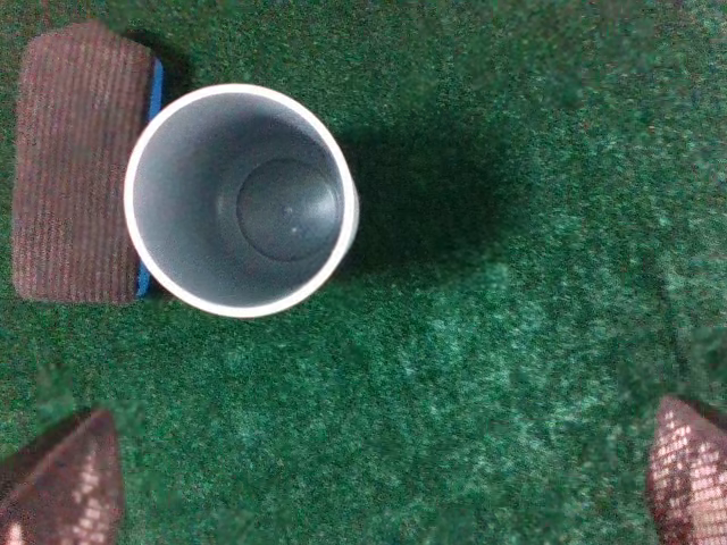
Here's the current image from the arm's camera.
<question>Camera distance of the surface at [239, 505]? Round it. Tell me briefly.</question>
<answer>From the viewpoint of this photo, the surface at [239, 505] is 33 centimeters away.</answer>
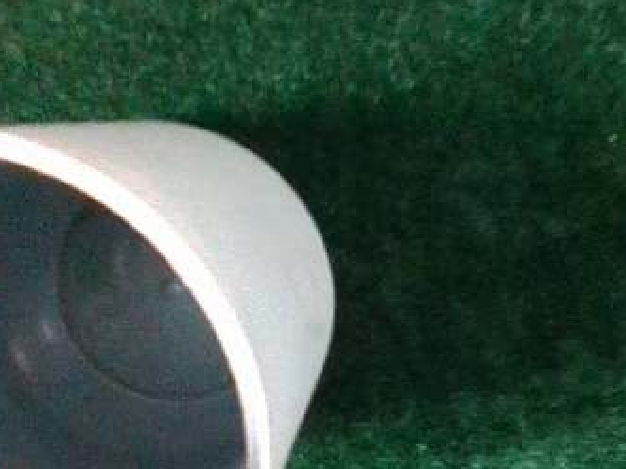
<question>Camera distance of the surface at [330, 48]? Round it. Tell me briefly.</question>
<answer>From the viewpoint of this photo, the surface at [330, 48] is 23 centimeters away.</answer>
